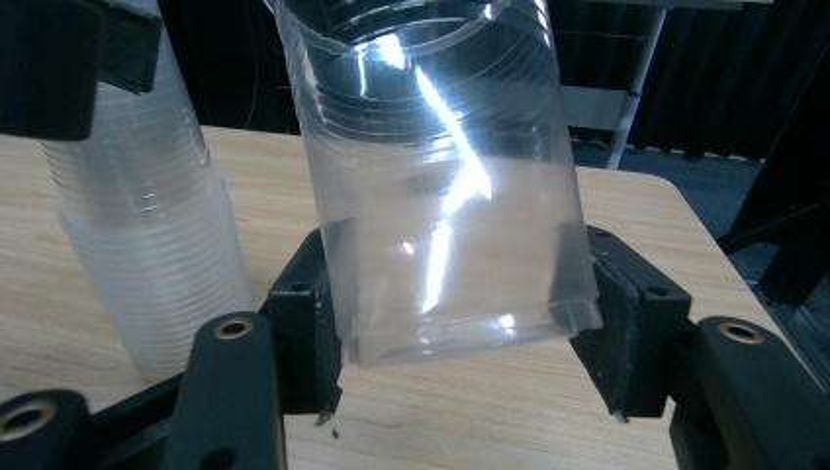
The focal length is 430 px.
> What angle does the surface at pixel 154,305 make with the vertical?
roughly 2 degrees
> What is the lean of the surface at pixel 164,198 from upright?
roughly 8 degrees
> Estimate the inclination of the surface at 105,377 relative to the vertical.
roughly 90 degrees
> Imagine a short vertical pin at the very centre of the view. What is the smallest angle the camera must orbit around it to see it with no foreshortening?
roughly 33 degrees
